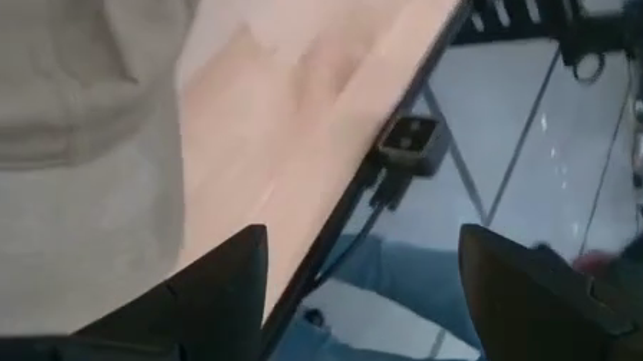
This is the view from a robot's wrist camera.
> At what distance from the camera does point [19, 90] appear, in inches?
I'd say 6.5 in.
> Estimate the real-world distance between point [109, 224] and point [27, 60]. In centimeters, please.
Estimated: 7.3 cm.
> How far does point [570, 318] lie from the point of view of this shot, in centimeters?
Maybe 6.6 cm.
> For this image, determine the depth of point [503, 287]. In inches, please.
Point [503, 287] sits about 3.4 in away.
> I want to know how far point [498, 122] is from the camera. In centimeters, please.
I'd estimate 262.2 cm.
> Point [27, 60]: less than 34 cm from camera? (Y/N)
Y
